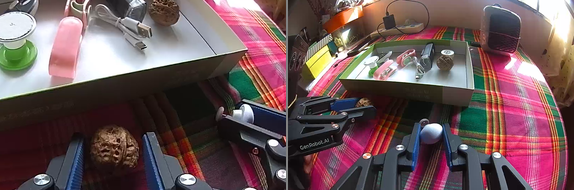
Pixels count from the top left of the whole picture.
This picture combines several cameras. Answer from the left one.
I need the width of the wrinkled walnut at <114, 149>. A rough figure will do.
27 millimetres
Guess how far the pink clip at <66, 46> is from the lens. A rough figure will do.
141 millimetres
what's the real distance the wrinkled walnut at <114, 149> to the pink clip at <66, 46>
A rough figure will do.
76 millimetres
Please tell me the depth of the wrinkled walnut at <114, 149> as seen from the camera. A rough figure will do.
106 millimetres
